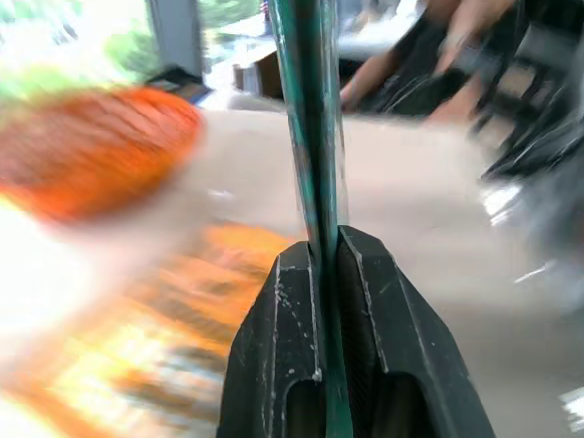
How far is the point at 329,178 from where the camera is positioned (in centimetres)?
8.2

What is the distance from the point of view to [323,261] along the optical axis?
3.34 inches

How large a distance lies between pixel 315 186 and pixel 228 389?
42 millimetres

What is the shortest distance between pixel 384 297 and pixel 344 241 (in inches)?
0.73

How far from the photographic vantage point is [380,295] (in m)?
0.067

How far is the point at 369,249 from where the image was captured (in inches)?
3.05

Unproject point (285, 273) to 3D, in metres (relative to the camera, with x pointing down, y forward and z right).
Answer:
(0.010, 0.072, -0.001)

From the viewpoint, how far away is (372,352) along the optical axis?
0.196 ft

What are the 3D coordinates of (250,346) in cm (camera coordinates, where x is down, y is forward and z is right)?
(2.0, 6.3, -0.7)

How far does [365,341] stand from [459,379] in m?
0.014

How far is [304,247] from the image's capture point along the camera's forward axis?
8.2 centimetres

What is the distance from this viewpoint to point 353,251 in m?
0.077

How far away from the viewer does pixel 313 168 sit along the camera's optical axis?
0.081m

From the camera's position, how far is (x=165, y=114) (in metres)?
0.520

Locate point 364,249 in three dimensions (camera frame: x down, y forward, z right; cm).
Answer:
(0.6, 7.8, 1.4)
